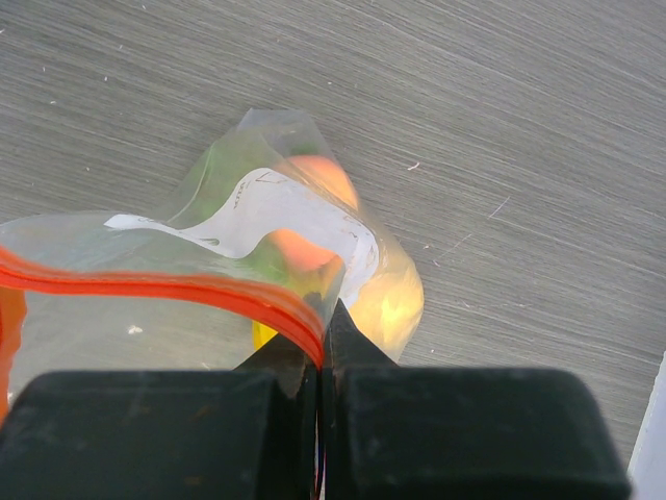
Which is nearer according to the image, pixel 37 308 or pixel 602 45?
pixel 37 308

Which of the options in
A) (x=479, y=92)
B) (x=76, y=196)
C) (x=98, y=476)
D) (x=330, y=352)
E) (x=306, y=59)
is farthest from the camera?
(x=479, y=92)

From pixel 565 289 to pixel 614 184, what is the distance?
0.116m

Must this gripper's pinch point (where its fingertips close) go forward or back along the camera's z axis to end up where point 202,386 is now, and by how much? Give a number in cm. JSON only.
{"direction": "back", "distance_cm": 11.5}

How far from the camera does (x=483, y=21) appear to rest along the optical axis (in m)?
0.367

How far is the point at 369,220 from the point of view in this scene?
355 millimetres

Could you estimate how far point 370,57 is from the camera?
1.149ft

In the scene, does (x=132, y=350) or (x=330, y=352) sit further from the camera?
(x=132, y=350)

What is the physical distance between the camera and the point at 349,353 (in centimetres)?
9.1

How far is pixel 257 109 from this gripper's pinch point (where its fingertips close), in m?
0.237

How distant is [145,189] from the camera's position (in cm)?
32.3

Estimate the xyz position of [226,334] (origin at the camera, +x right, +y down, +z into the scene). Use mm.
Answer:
(-85, 67, 343)

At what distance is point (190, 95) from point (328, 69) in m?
0.115

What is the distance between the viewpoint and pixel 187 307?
1.105 ft

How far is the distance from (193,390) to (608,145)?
482mm

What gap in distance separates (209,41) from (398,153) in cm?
18.0

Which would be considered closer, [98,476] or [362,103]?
[98,476]

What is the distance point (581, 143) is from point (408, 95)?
7.17 inches

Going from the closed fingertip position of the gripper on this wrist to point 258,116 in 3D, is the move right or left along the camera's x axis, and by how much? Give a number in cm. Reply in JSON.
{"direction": "left", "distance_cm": 5.4}

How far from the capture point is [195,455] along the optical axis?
31 mm

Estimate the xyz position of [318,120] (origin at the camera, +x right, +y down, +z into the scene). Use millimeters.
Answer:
(-7, -114, 346)

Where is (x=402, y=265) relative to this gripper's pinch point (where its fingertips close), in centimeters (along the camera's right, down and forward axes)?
(6.8, -0.9, 21.2)

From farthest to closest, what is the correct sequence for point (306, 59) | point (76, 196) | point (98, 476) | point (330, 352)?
point (306, 59) → point (76, 196) → point (330, 352) → point (98, 476)

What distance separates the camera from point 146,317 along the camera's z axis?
13.02 inches

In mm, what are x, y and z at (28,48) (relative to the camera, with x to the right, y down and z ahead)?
(-223, -154, 302)

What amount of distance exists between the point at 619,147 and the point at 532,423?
0.477 meters

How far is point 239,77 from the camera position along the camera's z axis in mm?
331
